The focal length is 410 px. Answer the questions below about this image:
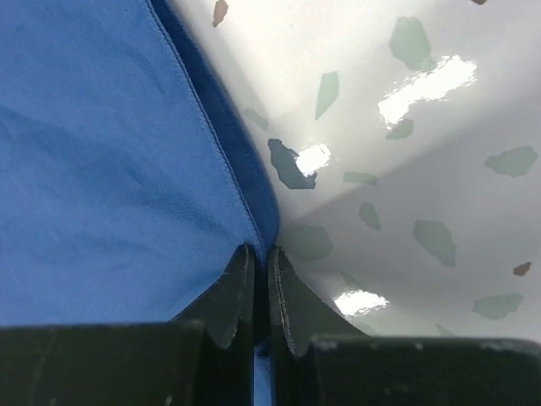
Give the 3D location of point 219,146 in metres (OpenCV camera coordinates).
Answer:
(-0.018, -0.020, 0.140)

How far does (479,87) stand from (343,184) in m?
0.047

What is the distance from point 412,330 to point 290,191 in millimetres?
109

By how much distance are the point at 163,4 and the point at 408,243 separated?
0.114 m

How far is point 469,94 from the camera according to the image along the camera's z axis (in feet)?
0.351

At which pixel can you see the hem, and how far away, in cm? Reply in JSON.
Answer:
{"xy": [260, 254], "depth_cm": 14.0}

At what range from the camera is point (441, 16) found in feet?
0.343

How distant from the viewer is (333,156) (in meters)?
0.130

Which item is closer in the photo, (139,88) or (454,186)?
(454,186)

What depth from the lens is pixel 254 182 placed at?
142mm

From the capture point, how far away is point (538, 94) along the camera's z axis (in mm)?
100

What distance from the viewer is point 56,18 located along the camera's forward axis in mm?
160

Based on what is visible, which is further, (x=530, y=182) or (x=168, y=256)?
(x=168, y=256)

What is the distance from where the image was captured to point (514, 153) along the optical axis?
0.349ft

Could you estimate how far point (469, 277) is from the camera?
12.2cm

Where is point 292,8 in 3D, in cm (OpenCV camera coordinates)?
(0.7, -5.8, 12.2)

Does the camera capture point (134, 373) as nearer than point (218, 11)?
Yes

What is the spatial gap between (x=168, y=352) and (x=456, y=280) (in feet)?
0.370
